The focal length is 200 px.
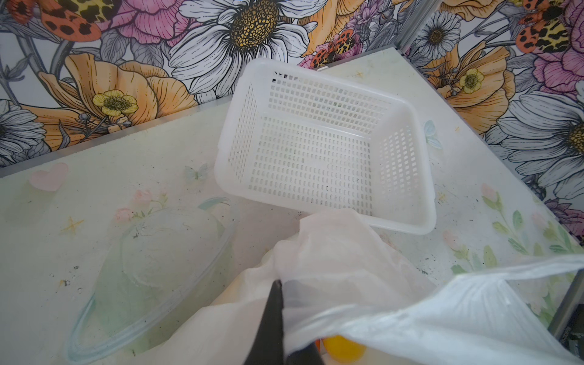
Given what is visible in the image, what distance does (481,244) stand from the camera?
0.443 meters

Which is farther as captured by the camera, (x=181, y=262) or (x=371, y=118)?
(x=371, y=118)

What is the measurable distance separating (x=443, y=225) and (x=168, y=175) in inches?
22.63

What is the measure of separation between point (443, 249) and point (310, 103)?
39.7 centimetres

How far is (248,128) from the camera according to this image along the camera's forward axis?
1.293 ft

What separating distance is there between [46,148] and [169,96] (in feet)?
0.754

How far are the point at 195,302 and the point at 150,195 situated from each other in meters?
0.186

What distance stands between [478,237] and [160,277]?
634 mm

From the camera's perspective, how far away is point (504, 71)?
54.4 cm

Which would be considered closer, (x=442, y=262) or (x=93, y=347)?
(x=93, y=347)

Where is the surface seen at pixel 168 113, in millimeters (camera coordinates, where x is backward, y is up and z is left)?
(-450, 128, 255)

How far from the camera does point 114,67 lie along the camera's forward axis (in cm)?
32.5

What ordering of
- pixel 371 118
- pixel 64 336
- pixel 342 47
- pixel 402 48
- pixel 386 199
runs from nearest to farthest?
pixel 64 336 → pixel 386 199 → pixel 371 118 → pixel 342 47 → pixel 402 48

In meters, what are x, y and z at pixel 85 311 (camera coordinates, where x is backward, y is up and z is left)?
(-0.287, -0.179, 0.279)

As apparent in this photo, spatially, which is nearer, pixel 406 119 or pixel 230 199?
pixel 230 199

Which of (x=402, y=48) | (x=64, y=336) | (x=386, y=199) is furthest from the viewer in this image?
(x=402, y=48)

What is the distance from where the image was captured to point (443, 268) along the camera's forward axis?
40.6cm

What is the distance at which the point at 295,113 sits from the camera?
0.464 m

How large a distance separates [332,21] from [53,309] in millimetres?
704

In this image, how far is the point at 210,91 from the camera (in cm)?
46.4

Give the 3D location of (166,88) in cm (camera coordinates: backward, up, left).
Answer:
(-40.0, 15.9, 23.1)

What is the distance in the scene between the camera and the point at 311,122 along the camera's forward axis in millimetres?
476

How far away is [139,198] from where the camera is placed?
0.358 m
